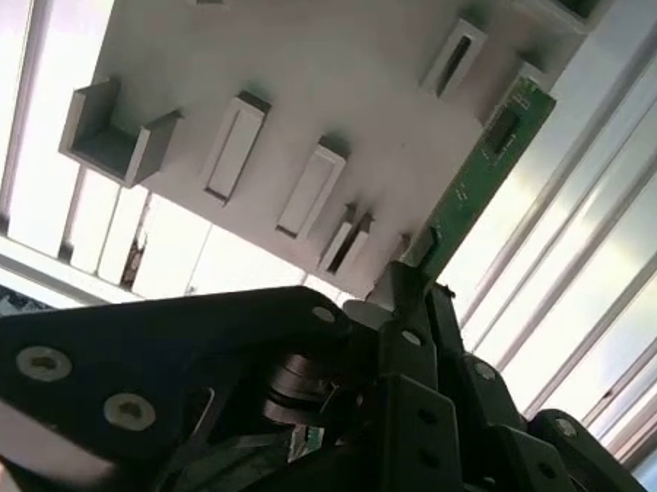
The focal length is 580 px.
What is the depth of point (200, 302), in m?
0.102
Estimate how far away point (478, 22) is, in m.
0.276
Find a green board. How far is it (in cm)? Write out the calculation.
Location: (526, 108)
Endpoints: (422, 269), (539, 88)
Size in pixels = √((539 - 422)² + (269 - 88)²) = 216 px
Physical size ≈ 5.7 cm
Distance = focal length × physical size / size in pixels = 580 × 5.7 / 216 = 15.3 cm
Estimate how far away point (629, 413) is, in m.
0.400
